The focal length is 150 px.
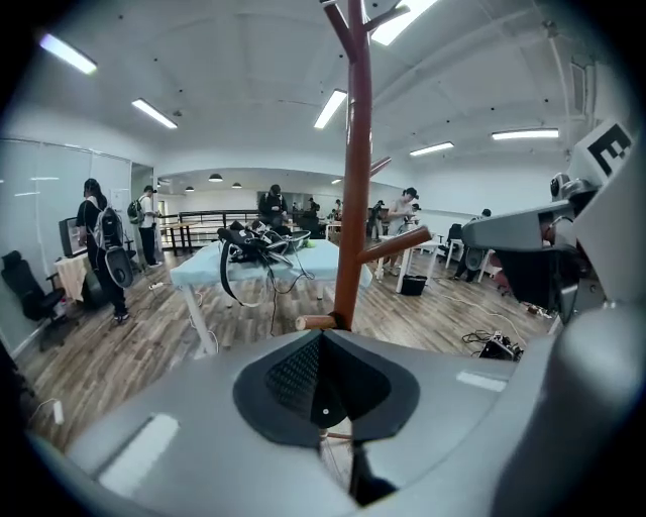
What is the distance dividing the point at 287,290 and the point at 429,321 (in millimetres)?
1832

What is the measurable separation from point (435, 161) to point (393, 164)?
1365 millimetres

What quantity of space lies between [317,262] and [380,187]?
15.827 ft

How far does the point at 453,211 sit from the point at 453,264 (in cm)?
148.8

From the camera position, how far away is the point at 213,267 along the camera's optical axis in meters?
0.765

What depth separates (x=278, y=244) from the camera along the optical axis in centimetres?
87.3

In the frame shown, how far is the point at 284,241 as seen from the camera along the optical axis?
0.921 metres

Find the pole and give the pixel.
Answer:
[353,203]

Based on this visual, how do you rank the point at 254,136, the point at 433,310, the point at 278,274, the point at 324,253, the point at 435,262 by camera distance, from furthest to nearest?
the point at 435,262 → the point at 254,136 → the point at 433,310 → the point at 324,253 → the point at 278,274

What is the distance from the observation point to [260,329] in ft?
4.287

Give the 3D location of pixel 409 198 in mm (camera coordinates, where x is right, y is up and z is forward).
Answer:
(1434, 948, 2220)

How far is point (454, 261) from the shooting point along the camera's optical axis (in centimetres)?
355.6

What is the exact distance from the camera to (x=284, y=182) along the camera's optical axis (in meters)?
4.944

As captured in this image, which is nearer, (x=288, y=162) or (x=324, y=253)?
(x=324, y=253)

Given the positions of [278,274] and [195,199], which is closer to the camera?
[278,274]

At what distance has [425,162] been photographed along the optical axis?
3.851 m

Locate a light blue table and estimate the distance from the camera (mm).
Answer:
(253, 268), 810 mm

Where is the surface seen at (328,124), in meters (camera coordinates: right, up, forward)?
(0.161, 3.433, 3.240)

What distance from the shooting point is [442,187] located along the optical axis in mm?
3542
